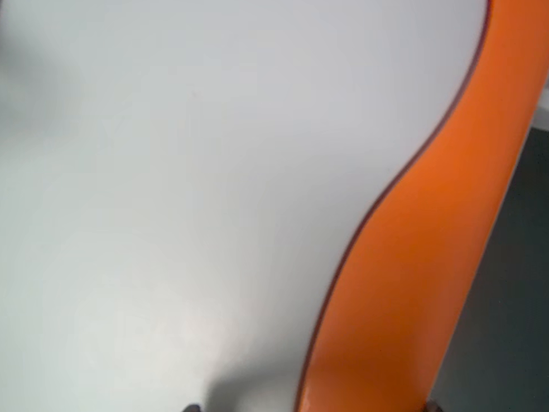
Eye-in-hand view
From the camera's point of view, is pixel 541,388 or pixel 320,5 farther away?
a: pixel 320,5
b: pixel 541,388
b
In terms of depth, which comes first from the camera: pixel 162,330 or the orange handle seen at 407,246?
a: pixel 162,330
b: the orange handle seen at 407,246
b
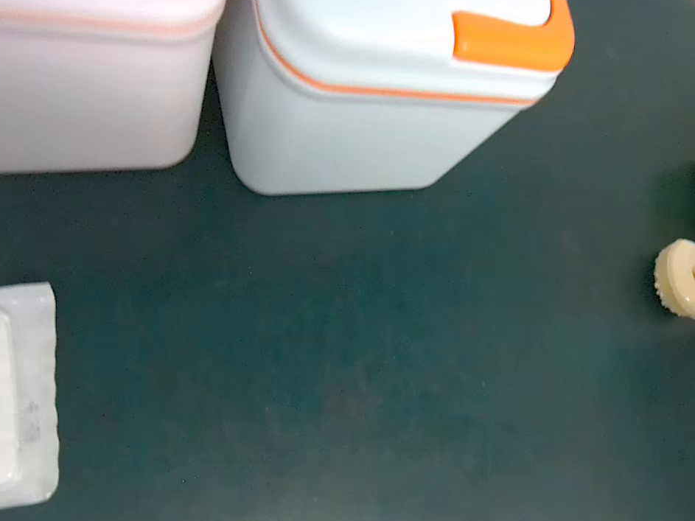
From the camera's point of view, is pixel 128,155 or pixel 38,64 farther away?
a: pixel 38,64
b: pixel 128,155
b
In terms of depth, which comes first from the camera: pixel 599,301 or pixel 380,44?
a: pixel 380,44
b: pixel 599,301
a
